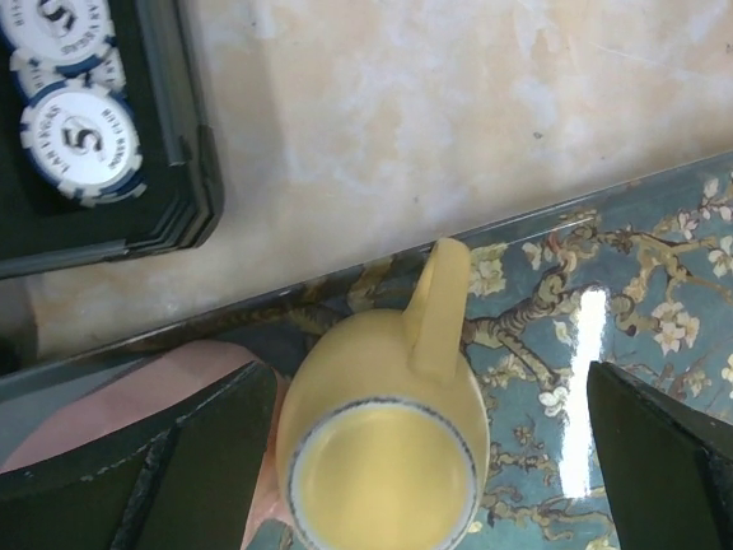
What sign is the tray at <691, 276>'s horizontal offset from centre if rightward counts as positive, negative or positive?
positive
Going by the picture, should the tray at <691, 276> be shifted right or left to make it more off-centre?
right
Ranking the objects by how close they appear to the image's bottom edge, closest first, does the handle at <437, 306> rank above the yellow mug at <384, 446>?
no
